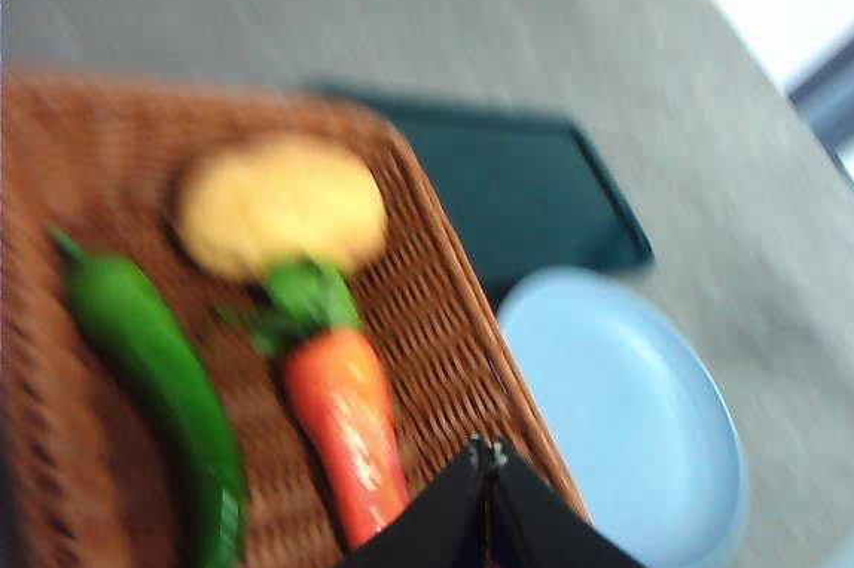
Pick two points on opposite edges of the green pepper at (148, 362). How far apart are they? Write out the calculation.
Physical size ≈ 13.2 cm
Edges: (100, 253), (238, 565)
Apparent size = √((238 − 100)² + (565 − 253)²) = 341 px
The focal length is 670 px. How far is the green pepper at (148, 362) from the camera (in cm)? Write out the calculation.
Depth = focal length × physical size ÷ apparent size = 670 × 13.2 ÷ 341 = 25.9 cm
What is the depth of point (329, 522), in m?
0.285
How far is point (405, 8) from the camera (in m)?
0.566
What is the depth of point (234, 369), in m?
0.298
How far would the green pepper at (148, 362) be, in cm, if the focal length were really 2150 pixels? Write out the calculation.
Depth = focal length × physical size ÷ apparent size = 2150 × 13.2 ÷ 341 = 83.2 cm
